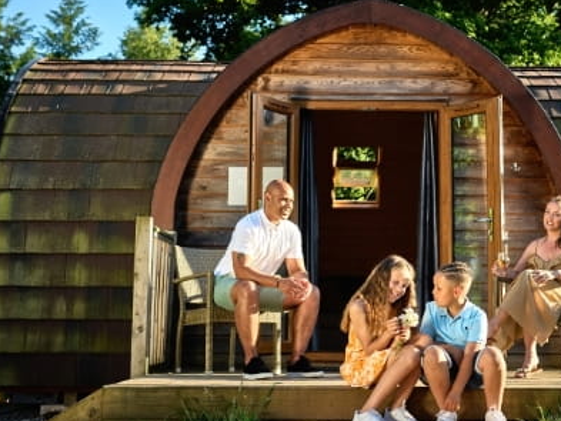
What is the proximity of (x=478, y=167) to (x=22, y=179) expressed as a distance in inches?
148

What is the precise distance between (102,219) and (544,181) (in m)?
3.65

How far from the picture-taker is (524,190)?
7644 mm

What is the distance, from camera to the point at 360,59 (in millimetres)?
7845

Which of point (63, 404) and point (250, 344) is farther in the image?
point (63, 404)

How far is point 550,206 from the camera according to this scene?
253 inches

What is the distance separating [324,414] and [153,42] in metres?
30.8

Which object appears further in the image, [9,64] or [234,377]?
[9,64]

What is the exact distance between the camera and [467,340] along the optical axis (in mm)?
5012

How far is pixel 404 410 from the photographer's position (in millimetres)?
4974

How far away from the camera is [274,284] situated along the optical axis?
19.7 feet

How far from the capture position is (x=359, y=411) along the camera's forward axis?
5.01 metres

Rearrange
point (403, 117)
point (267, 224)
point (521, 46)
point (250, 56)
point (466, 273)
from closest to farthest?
1. point (466, 273)
2. point (267, 224)
3. point (250, 56)
4. point (403, 117)
5. point (521, 46)

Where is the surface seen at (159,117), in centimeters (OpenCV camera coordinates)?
(-105, -81, 831)

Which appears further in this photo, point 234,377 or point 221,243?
point 221,243

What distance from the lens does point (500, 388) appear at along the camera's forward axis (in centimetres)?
491

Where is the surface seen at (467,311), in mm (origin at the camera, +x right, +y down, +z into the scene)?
(1016, 552, 5065)

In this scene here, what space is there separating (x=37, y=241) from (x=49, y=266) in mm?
221

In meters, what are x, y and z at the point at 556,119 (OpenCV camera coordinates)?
(2.40, -0.80, 8.04)

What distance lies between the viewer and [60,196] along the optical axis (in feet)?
26.0

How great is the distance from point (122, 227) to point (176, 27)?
11616 mm

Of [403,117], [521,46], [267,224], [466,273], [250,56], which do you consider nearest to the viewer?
[466,273]

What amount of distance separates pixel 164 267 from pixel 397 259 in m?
2.33
